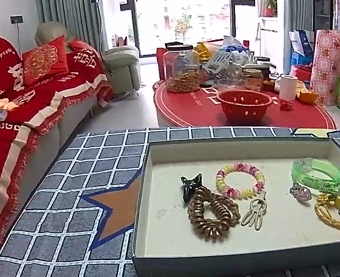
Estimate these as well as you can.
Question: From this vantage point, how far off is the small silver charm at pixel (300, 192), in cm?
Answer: 29.1 cm.

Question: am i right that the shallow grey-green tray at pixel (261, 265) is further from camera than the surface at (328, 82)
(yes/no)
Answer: No.

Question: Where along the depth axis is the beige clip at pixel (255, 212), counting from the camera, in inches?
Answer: 10.8 in.

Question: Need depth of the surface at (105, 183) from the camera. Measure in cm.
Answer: 35.8 cm.

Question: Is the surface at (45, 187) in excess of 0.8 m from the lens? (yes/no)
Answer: No.

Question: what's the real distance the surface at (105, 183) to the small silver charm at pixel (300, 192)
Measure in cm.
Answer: 25.7 cm.

